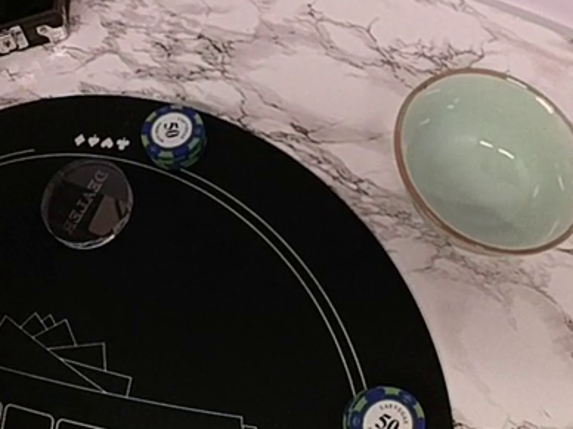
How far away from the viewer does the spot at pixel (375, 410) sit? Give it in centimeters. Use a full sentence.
The estimated depth of the spot at pixel (375, 410) from the camera is 24.8cm.
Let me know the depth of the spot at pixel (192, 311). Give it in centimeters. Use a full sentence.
Seen from the camera, the spot at pixel (192, 311) lies at a depth of 28.5cm.
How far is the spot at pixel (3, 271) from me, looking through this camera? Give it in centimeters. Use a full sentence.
The spot at pixel (3, 271) appears at a camera distance of 29.1cm.
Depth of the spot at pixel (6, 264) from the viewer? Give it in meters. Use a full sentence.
Relative to the camera, the spot at pixel (6, 264) sits at a depth of 0.293m.
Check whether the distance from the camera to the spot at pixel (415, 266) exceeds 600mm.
no
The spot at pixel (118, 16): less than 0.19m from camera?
no
